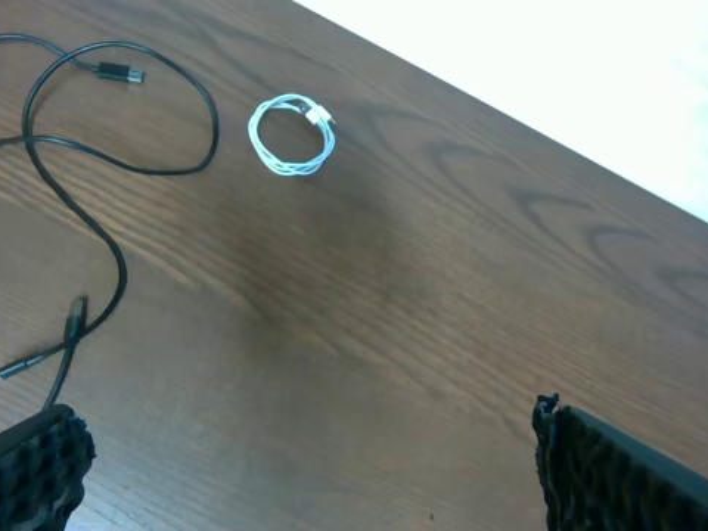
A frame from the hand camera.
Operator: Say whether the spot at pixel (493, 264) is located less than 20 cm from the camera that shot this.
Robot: no
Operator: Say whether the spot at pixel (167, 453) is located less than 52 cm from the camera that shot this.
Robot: yes
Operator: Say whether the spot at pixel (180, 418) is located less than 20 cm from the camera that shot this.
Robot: no
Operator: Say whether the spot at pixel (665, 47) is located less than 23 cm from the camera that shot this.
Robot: no
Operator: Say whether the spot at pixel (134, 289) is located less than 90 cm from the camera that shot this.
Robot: yes
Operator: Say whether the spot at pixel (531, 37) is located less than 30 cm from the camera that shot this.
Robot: no
